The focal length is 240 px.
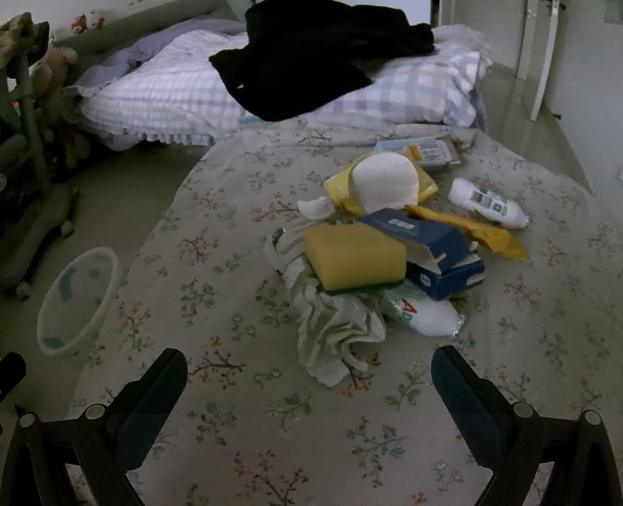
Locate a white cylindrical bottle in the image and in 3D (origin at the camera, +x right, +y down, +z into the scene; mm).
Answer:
(487, 202), at (231, -70, 278)

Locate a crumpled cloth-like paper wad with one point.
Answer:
(337, 331)

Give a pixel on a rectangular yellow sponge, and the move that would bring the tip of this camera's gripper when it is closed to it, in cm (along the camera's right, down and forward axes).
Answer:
[352,255], offset (2.7, -3.7, 5.0)

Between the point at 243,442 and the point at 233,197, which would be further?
the point at 233,197

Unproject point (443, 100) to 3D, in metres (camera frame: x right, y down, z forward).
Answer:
(0.204, -0.242, 0.309)

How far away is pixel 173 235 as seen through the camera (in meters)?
0.337

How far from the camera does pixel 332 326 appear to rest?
19.8 centimetres

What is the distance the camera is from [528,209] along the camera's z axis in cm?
30.7

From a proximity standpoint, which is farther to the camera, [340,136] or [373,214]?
[340,136]

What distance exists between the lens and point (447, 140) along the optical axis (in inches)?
13.51

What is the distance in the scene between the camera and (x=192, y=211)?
0.366m

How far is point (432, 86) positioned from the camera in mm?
312

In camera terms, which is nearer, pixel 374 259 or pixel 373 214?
pixel 374 259

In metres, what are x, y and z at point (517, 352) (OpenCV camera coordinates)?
(0.206, 0.097, 0.184)

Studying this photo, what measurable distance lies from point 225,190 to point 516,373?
0.458m

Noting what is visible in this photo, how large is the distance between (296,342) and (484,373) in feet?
0.587

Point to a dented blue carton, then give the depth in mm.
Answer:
[432, 249], 195 mm

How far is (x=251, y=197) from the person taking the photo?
36.6cm

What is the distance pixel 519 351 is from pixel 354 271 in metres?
0.200

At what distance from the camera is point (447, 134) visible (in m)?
0.342

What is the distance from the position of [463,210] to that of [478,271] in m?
0.138
